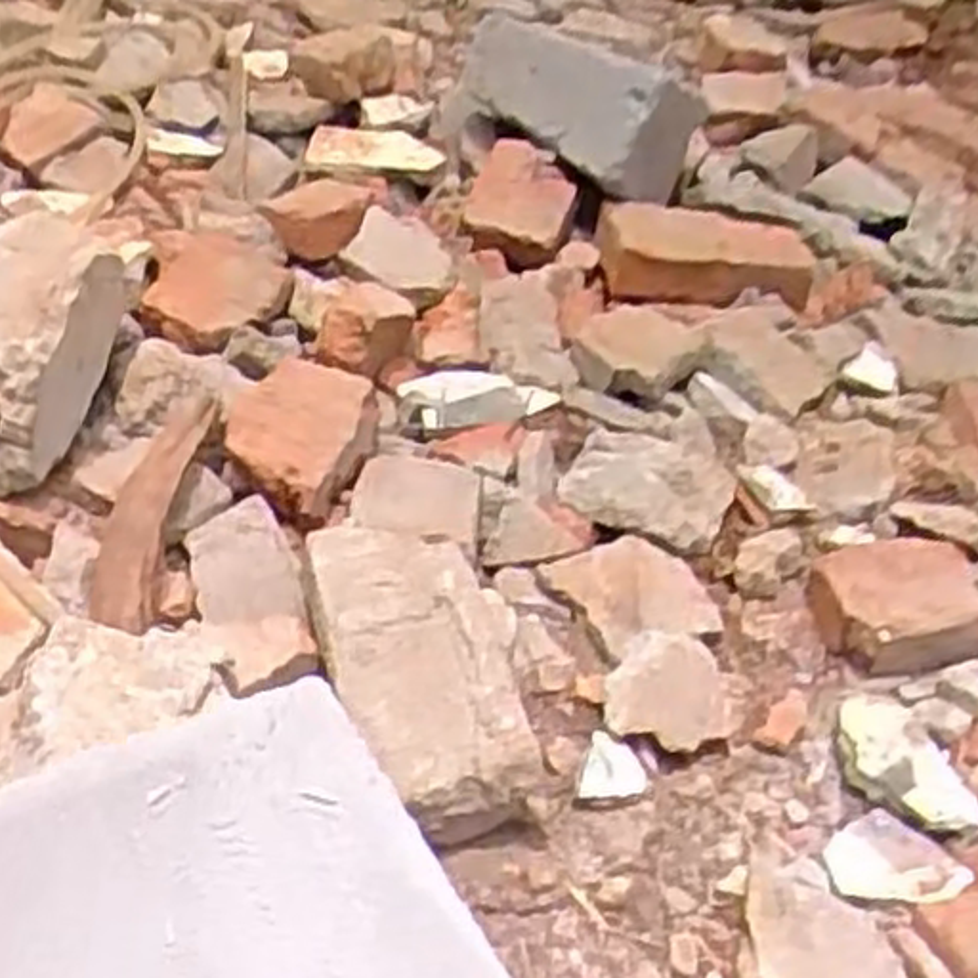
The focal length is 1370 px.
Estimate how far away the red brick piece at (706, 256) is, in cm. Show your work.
Edges: (597, 247), (816, 259)
Actual size ≈ 17.3 cm
Size in the image = sqrt((816 - 597)^2 + (259 - 247)^2) = 219 px
Depth = focal length * actual size / size in the image = 1370 * 17.3 / 219 = 108.2 cm
